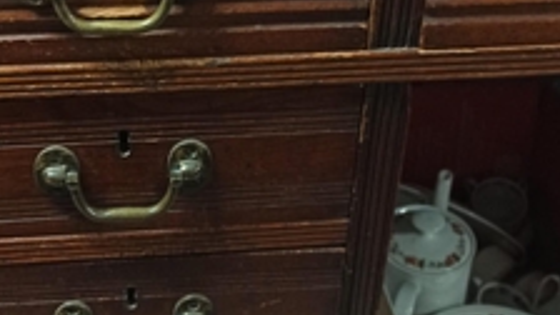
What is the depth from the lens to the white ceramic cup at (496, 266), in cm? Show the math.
Edge pixels: (473, 264), (514, 264)
Physical span parallel to the image plane ≈ 5.2 cm
Span in the image = 514 - 473 = 41 px
Focal length ≈ 960 px
Distance from the camera = focal length × physical span / span in the image = 960 × 5.2 / 41 = 121.8 cm
